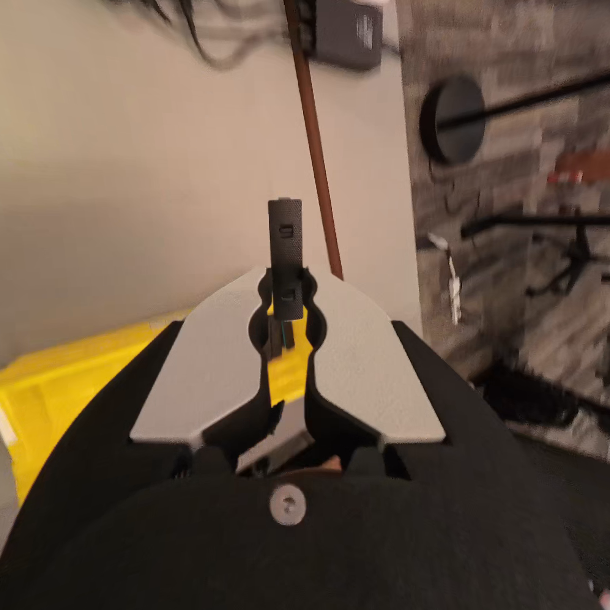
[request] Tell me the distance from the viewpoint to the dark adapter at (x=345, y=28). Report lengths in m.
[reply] approximately 0.34 m
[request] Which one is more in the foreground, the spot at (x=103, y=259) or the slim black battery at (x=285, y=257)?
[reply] the slim black battery at (x=285, y=257)
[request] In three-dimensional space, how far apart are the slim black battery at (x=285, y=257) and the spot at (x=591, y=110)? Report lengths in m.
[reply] approximately 3.11 m
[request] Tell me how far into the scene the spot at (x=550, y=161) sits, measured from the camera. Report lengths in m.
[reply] approximately 2.00 m
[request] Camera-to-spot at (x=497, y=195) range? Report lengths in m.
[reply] approximately 1.78 m
